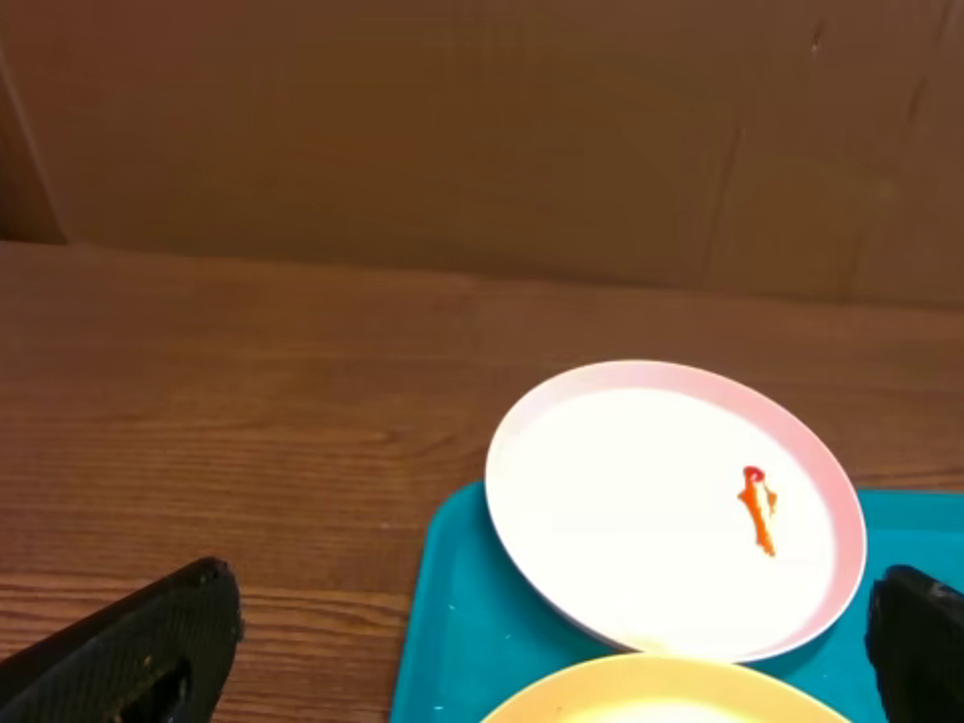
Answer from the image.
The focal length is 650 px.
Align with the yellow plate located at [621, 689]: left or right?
Right.

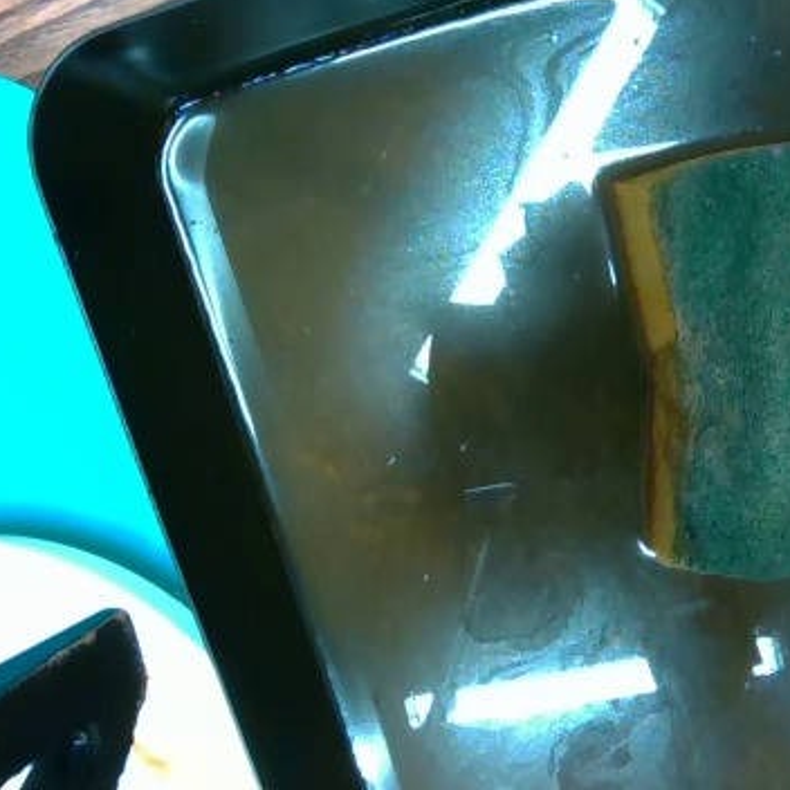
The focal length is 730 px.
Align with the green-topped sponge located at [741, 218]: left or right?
Right.

